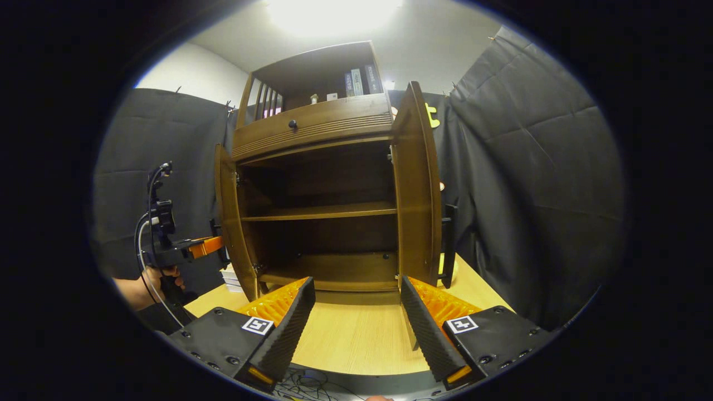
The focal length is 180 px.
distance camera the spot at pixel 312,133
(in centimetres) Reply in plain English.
Estimated at 46.7 centimeters.
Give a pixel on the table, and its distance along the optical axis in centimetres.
356,334, 40.0 centimeters
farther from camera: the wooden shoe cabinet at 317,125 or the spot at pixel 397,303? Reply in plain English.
The spot at pixel 397,303 is further.
